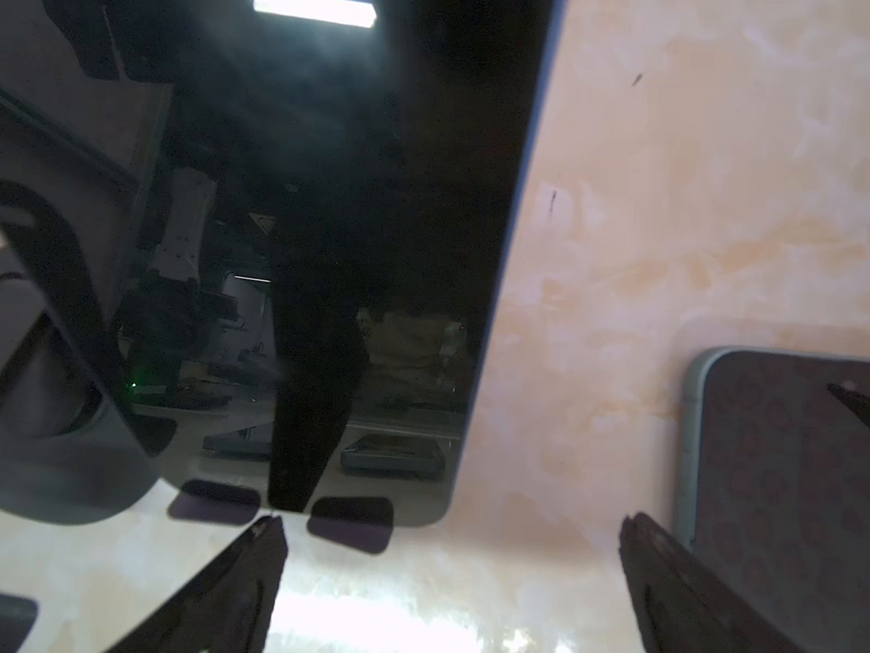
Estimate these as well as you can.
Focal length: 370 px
Is the phone to the gripper's left or to its right?
right
How far must I push the gripper forward so the fingertips line up with the phone in m? Number only.
0.009
